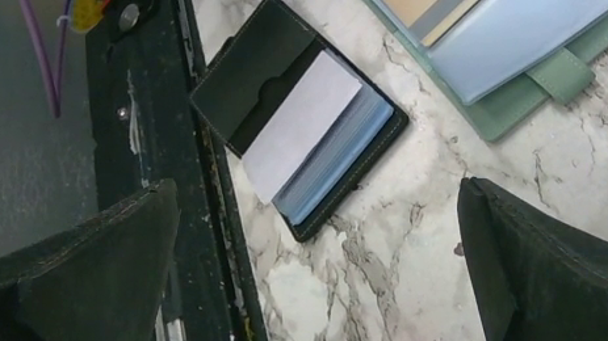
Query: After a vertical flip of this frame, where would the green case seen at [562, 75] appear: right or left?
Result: right
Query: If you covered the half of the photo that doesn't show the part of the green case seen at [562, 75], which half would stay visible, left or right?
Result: right
